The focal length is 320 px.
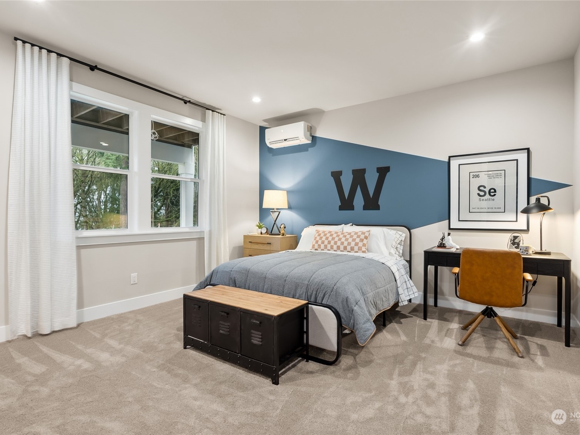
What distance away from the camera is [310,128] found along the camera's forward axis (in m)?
4.81

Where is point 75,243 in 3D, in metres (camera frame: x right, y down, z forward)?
(-2.08, 0.26, 3.19)

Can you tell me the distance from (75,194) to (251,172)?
2557 mm

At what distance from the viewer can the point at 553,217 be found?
315 cm

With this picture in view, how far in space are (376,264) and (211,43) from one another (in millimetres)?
2546

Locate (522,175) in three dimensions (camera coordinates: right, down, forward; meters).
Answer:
(2.45, -0.45, 3.27)

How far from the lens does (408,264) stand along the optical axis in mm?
3945

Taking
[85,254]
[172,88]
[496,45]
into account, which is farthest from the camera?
[172,88]

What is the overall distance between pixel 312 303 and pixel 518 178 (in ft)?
8.65

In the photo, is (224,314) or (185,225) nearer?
(224,314)

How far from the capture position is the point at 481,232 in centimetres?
353

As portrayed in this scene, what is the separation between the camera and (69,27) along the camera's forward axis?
271 centimetres

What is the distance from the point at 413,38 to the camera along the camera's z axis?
8.99 feet

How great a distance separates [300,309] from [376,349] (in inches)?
30.2

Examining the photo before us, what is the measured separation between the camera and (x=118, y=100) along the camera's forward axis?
3586mm

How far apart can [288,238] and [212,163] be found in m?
1.54

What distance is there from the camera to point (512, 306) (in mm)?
2448

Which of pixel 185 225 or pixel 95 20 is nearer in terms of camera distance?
pixel 95 20

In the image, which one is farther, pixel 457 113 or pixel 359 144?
pixel 359 144

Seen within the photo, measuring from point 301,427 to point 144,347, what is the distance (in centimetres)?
160

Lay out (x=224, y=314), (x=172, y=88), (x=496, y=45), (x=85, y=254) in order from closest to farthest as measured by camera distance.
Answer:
(x=224, y=314), (x=496, y=45), (x=85, y=254), (x=172, y=88)

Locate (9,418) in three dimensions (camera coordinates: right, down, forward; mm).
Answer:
(-1492, 1070, 1758)

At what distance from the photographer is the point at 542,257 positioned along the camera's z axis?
8.94ft
